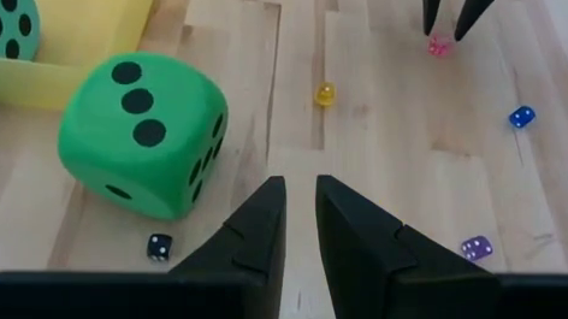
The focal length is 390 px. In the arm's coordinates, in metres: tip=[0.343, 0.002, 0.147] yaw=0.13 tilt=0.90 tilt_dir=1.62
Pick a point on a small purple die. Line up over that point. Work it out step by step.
Small purple die: at (475, 248)
Where the gripper would land: (257, 284)
Offset right in the picture: about 0.152 m
Offset up in the picture: about 0.026 m
Picture right, in the arm's axes = (cos(yaw), sin(yaw)) = (cos(0.13), sin(0.13)) = (0.992, 0.130)
Picture up, in the arm's axes = (-sin(yaw), cos(yaw)) = (-0.130, 0.992)
Move = offset right * picture right + offset up * picture up = 0.152 * (0.992, 0.130) + 0.026 * (-0.130, 0.992) = (0.147, 0.046) m
New position = tip + move = (0.343, 0.002) + (0.147, 0.046) = (0.490, 0.048) m
Distance to move = sqrt(0.147^2 + 0.046^2) = 0.154 m
Lined up before moving (within 0.02 m)? 0.154 >= 0.02, so no
